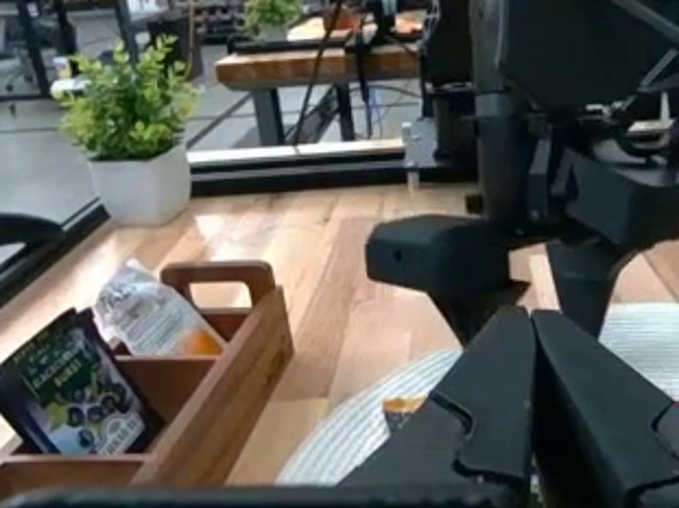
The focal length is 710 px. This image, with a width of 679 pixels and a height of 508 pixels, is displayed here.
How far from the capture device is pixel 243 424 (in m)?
0.410

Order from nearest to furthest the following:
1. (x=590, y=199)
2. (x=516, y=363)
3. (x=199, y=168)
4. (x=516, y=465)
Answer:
1. (x=516, y=465)
2. (x=516, y=363)
3. (x=590, y=199)
4. (x=199, y=168)

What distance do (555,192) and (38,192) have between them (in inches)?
137.52

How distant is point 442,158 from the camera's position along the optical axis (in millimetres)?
749

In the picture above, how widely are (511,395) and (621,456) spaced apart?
1.5 centimetres

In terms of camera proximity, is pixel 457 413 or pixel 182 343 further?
pixel 182 343

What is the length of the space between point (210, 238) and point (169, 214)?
81mm

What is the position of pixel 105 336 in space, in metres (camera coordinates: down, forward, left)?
(0.044, 0.413, 0.122)

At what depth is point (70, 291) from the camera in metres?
0.628

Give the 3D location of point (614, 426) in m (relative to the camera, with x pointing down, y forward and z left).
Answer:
(0.017, 0.067, -0.027)

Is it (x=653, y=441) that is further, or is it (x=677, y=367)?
(x=677, y=367)

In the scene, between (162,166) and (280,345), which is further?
(162,166)

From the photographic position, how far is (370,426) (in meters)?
0.399

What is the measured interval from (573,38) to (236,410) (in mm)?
266

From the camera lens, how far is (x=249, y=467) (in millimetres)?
391

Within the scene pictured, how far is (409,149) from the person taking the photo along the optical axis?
0.781 m

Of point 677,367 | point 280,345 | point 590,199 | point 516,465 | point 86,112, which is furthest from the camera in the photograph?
point 86,112

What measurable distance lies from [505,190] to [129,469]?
0.208m

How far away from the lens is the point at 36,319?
1.942 feet

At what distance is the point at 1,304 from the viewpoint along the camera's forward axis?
618 mm

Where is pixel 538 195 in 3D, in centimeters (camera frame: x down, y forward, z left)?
(-2.8, 33.0, -9.6)

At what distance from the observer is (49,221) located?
697mm

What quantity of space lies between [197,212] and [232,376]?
38.4 cm
